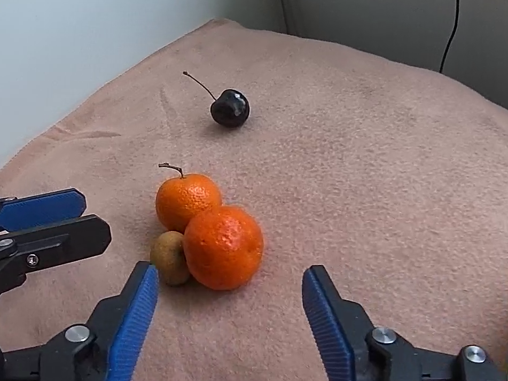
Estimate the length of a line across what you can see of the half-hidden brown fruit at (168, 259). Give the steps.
Real size ≈ 2.9 cm
Opposite edges: (164, 232), (173, 286)
Apparent size = √((173 − 164)² + (286 − 232)²) = 55 px
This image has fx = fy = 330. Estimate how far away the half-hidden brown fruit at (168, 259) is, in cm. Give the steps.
Depth = focal length × real size ÷ apparent size = 330 × 2.9 ÷ 55 = 17.4 cm
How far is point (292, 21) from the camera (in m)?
0.469
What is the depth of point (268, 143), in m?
0.221
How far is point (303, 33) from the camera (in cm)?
46.9
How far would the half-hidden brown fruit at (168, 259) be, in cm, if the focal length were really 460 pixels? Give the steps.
Depth = focal length × real size ÷ apparent size = 460 × 2.9 ÷ 55 = 24.3 cm
